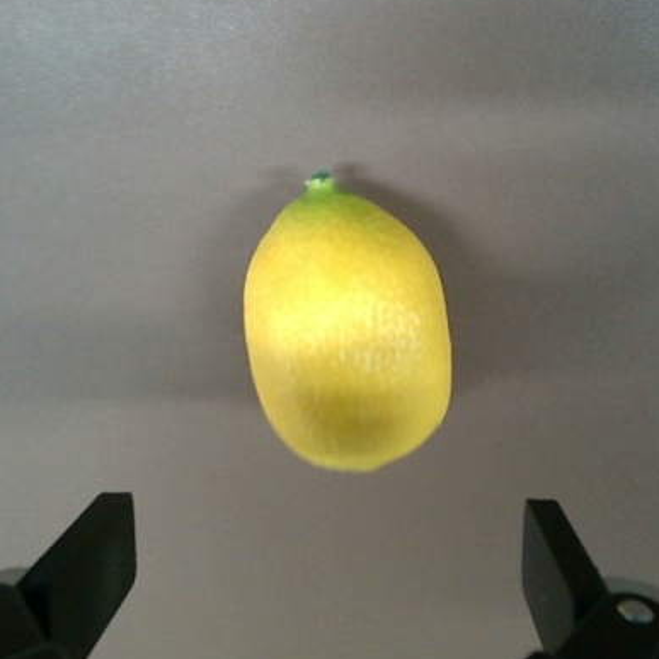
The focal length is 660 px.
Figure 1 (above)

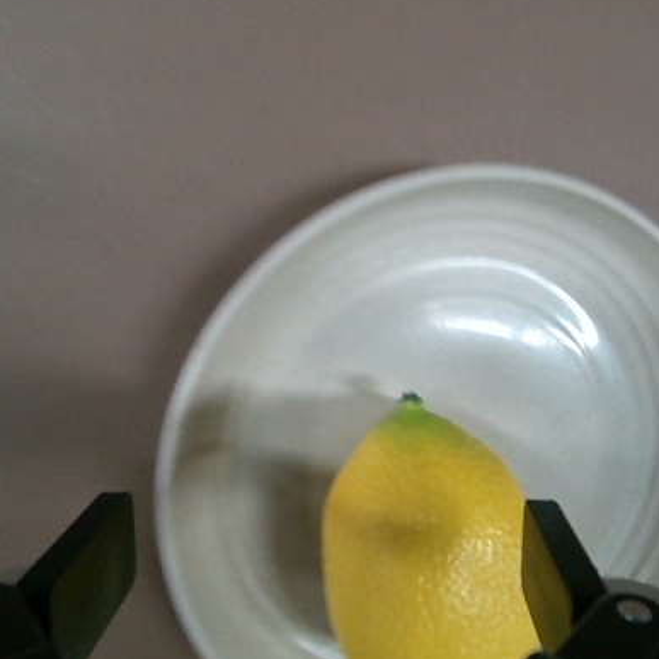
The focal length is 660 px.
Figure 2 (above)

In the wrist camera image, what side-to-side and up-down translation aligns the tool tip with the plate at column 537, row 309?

Right 67 millimetres, up 47 millimetres

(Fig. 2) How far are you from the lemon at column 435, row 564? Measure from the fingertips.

27 millimetres

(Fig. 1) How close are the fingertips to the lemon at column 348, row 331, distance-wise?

51 millimetres

